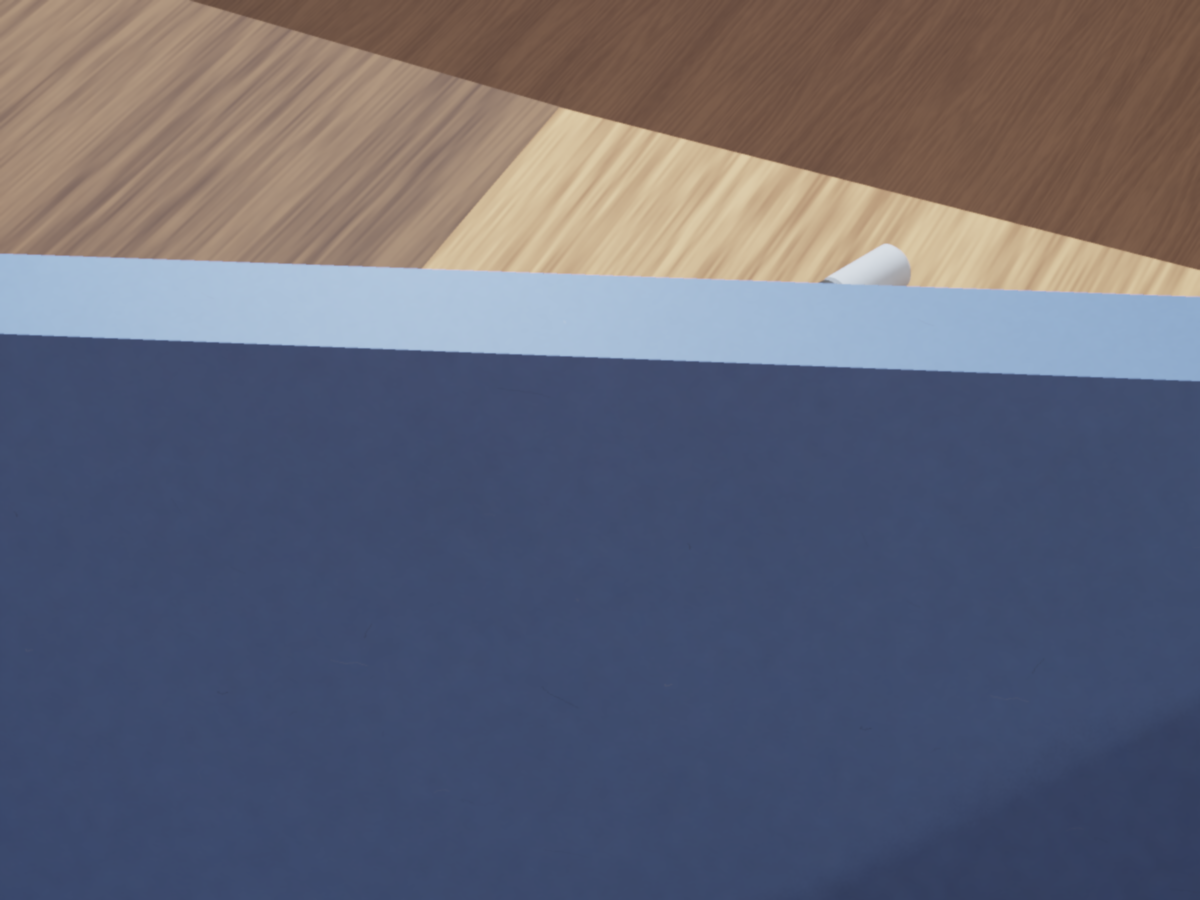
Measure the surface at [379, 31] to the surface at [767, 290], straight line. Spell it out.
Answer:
one hundred forty-two centimetres
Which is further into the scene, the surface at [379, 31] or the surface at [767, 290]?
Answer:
the surface at [379, 31]
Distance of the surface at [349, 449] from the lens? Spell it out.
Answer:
twenty-seven centimetres
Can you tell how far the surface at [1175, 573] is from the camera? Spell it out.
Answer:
twenty-seven centimetres
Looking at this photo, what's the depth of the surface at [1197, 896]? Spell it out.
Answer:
thirty centimetres
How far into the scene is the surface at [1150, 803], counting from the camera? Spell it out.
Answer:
twenty-nine centimetres
